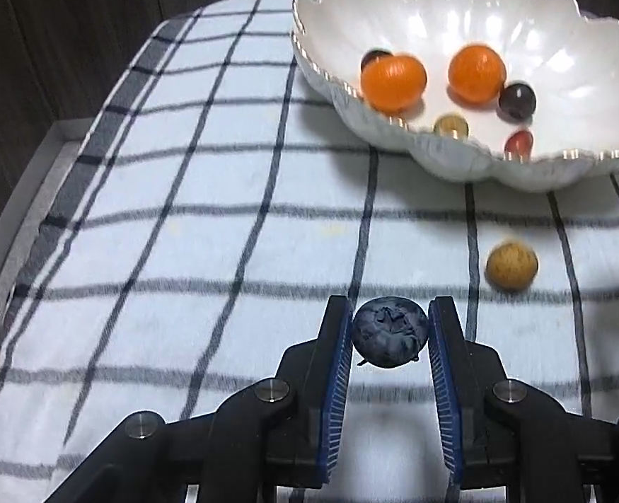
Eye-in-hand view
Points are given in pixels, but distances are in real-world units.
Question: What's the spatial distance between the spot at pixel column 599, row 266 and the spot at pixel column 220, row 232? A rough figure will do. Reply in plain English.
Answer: The straight-line distance between the spot at pixel column 599, row 266 and the spot at pixel column 220, row 232 is 22 centimetres.

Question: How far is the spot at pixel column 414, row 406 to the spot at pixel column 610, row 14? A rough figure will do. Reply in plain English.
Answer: Straight-line distance, the spot at pixel column 414, row 406 to the spot at pixel column 610, row 14: 90 centimetres.

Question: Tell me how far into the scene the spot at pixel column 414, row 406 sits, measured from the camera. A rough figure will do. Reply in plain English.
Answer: The camera sees the spot at pixel column 414, row 406 at a depth of 18 centimetres.

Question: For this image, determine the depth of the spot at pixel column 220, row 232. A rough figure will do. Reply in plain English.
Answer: The spot at pixel column 220, row 232 has a depth from the camera of 25 centimetres.

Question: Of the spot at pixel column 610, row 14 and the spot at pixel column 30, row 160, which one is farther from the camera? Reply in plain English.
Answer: Depth comparison of the spot at pixel column 30, row 160 and the spot at pixel column 610, row 14: the farther is the spot at pixel column 30, row 160.

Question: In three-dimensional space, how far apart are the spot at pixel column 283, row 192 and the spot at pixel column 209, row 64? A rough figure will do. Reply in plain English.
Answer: The estimated distance from the spot at pixel column 209, row 64 to the spot at pixel column 283, row 192 is 17 centimetres.

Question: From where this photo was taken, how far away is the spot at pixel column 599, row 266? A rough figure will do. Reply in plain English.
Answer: The camera sees the spot at pixel column 599, row 266 at a depth of 22 centimetres.

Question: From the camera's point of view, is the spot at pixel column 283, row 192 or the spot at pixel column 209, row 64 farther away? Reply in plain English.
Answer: For the spot at pixel column 209, row 64 versus the spot at pixel column 283, row 192, the deeper object is the spot at pixel column 209, row 64.

